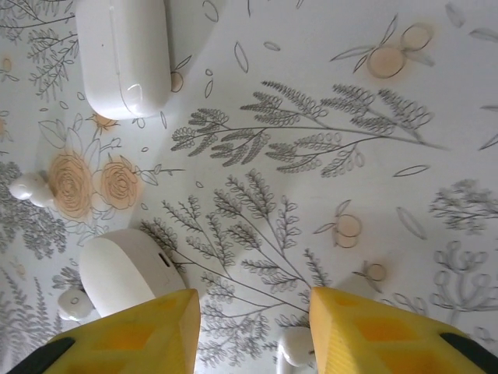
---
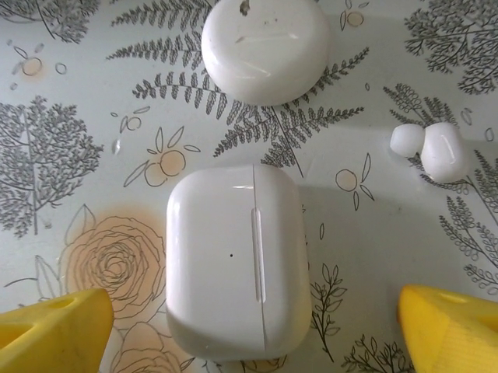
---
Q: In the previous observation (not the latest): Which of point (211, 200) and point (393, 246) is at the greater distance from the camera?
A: point (211, 200)
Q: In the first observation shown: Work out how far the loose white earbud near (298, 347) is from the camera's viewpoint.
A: about 13.4 centimeters
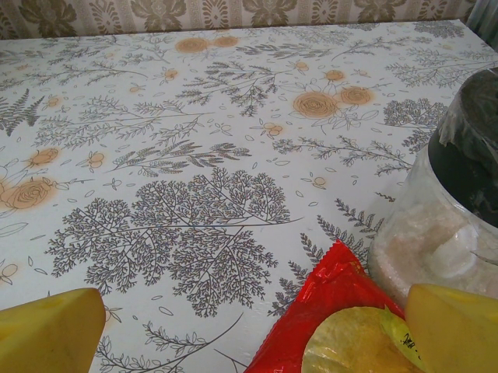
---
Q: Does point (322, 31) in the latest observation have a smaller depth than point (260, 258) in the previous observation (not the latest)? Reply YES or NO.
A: NO
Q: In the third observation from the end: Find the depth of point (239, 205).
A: about 13.6 centimeters
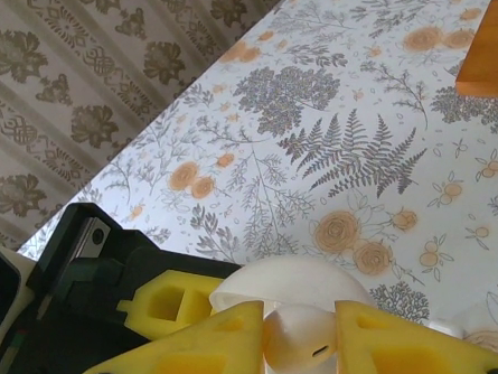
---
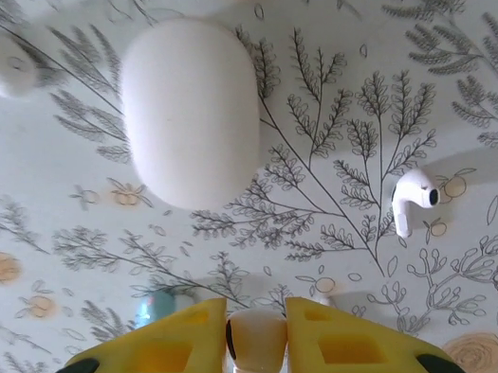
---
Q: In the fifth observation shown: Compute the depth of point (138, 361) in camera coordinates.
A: about 6.8 centimeters
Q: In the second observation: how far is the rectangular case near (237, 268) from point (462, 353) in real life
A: about 5.6 centimeters
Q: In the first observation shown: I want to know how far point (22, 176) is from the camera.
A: about 18.4 centimeters
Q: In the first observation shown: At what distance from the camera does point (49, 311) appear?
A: about 21.3 centimeters
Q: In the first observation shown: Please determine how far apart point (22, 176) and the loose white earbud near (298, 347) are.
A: about 18.5 centimeters
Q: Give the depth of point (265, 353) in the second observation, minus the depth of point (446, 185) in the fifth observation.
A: -6.4 centimeters
